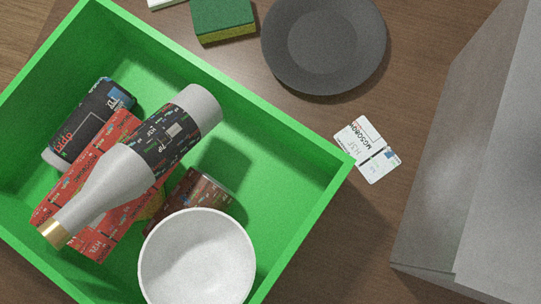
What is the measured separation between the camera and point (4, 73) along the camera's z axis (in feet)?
4.88

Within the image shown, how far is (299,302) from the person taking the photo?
0.56 metres

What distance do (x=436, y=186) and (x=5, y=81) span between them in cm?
153.3

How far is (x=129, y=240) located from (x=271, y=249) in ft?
0.65

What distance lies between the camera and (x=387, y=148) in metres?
0.59

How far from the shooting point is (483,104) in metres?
0.39

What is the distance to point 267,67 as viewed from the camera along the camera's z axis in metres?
0.63

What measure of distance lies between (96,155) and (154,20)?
0.28 m

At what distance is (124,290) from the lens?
0.55m

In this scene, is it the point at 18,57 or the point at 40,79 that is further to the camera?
the point at 18,57

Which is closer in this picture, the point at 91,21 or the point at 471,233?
the point at 471,233

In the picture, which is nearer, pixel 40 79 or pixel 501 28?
pixel 501 28

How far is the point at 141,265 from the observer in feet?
1.50

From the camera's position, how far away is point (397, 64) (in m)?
0.62

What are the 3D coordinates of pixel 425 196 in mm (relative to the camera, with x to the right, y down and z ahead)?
(177, 51, 485)

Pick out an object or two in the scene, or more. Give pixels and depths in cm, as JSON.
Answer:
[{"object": "jar", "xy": [87, 122], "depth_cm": 56.4}, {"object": "bottle", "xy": [137, 161], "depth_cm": 44.6}, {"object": "plate", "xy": [323, 43], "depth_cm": 62.8}, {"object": "sponge", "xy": [221, 19], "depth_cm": 61.7}]

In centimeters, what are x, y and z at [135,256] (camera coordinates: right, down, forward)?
(-18.5, 14.3, 58.1)

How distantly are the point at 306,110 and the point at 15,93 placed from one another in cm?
37.7
